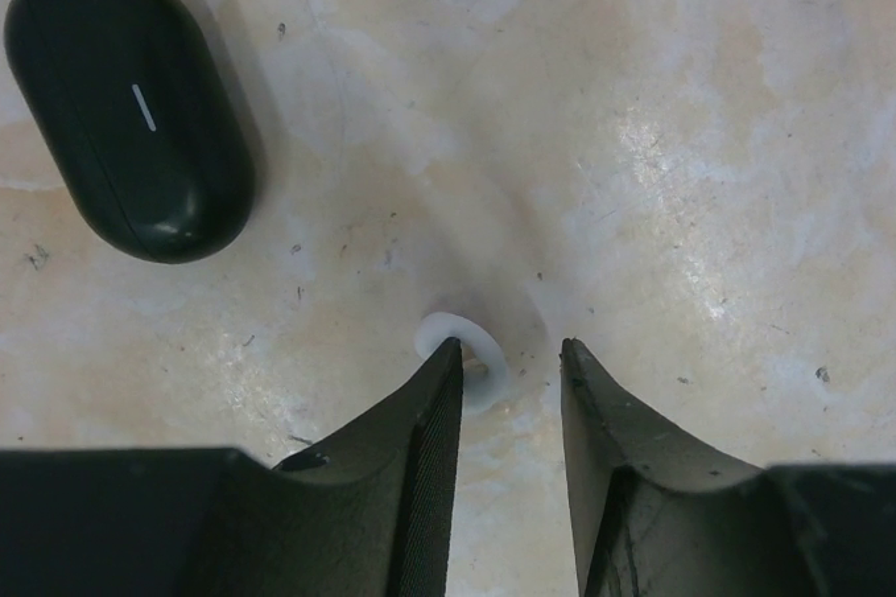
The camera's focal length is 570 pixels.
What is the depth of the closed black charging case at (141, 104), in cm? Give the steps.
Real size ≈ 3.9 cm
Endpoints: (49, 148), (216, 70)
Apparent size = √((216 - 49)² + (148 - 70)²) = 184 px
Distance from the camera = focal length × real size / apparent size = 570 × 3.9 / 184 = 12.1 cm
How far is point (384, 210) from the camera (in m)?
0.152
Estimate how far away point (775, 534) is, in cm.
3.5
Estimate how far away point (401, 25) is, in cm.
14.2
